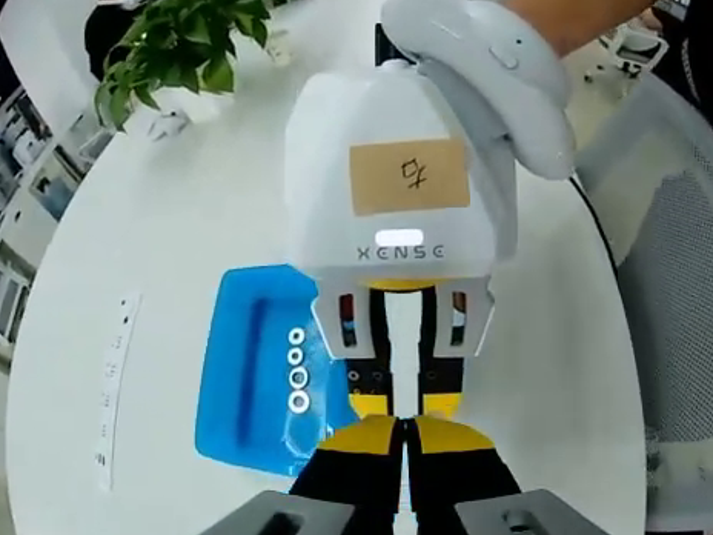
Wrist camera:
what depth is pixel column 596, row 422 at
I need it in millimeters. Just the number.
190

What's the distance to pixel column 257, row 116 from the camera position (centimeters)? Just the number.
54.1

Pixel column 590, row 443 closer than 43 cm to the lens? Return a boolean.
True

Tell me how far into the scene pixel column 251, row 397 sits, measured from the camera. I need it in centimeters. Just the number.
27.4

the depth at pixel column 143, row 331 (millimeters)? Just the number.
349

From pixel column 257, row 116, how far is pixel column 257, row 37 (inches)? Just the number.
6.6

